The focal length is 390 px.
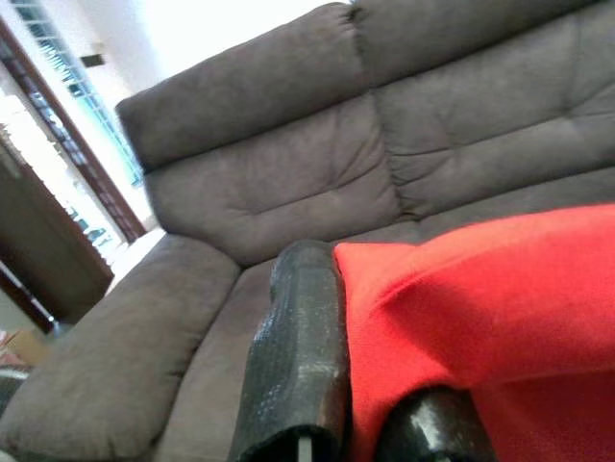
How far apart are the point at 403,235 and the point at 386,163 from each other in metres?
0.179

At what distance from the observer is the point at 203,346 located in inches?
30.73

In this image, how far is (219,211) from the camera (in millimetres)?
985

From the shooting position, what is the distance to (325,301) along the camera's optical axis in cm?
6.4

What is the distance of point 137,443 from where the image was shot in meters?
0.606

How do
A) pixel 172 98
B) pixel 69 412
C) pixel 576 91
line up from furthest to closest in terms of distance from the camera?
pixel 172 98 > pixel 576 91 > pixel 69 412

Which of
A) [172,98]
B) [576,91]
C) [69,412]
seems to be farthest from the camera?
[172,98]

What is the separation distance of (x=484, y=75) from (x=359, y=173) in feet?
1.118

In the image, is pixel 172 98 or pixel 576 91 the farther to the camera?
pixel 172 98

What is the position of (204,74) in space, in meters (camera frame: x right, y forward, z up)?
(-0.256, 0.914, 0.365)

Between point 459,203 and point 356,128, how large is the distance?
0.969ft

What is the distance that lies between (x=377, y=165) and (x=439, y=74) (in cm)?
23.9

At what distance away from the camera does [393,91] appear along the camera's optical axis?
0.887 metres

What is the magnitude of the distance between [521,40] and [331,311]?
971mm

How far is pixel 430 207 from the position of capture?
0.904 meters

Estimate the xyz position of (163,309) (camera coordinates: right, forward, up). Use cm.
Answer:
(-30.5, 79.4, -16.7)

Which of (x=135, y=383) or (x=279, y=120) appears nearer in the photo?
(x=135, y=383)

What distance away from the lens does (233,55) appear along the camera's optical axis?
902 mm

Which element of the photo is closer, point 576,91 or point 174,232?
point 576,91

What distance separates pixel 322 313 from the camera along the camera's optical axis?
62 millimetres

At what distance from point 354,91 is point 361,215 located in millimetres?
289

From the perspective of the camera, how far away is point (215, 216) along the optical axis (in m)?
0.988

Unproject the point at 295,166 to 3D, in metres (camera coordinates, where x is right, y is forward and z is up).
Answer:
(-0.040, 0.937, 0.149)
